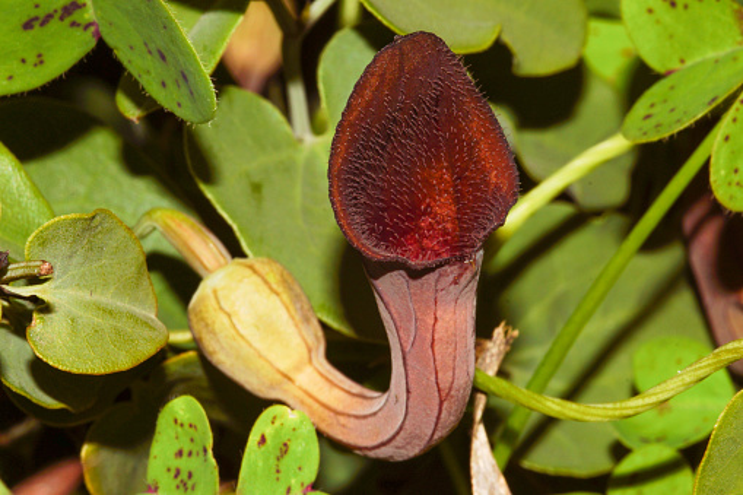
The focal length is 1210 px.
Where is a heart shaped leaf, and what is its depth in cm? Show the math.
Location: (92, 297)
Edge pixels: (75, 215), (108, 371)
Size in the image = sqrt((108 - 75)^2 + (371 - 215)^2) = 159 px
True size ≈ 1.1 cm
Distance from the camera = focal length * true size / size in the image = 1210 * 1.1 / 159 = 8.4 cm
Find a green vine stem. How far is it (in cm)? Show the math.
Location: (599, 295)
Edge pixels: (494, 453), (718, 123)
Size in the image = sqrt((718 - 494)^2 + (453 - 123)^2) = 399 px
True size ≈ 3.3 cm
Distance from the camera = focal length * true size / size in the image = 1210 * 3.3 / 399 = 10.0 cm
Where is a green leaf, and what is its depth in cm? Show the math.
Location: (603, 340)
Edge pixels: (574, 475), (586, 218)
Size in the image = sqrt((586 - 574)^2 + (475 - 218)^2) = 257 px
True size ≈ 2.5 cm
Distance from the camera = focal length * true size / size in the image = 1210 * 2.5 / 257 = 11.8 cm
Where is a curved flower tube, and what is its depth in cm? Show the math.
Location: (405, 246)
Edge pixels: (320, 430), (457, 59)
Size in the image = sqrt((457 - 320)^2 + (430 - 59)^2) = 395 px
True size ≈ 2.8 cm
Distance from the camera = focal length * true size / size in the image = 1210 * 2.8 / 395 = 8.6 cm
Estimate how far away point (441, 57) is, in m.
0.08
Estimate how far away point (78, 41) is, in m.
0.09
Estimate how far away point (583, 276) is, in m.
0.12
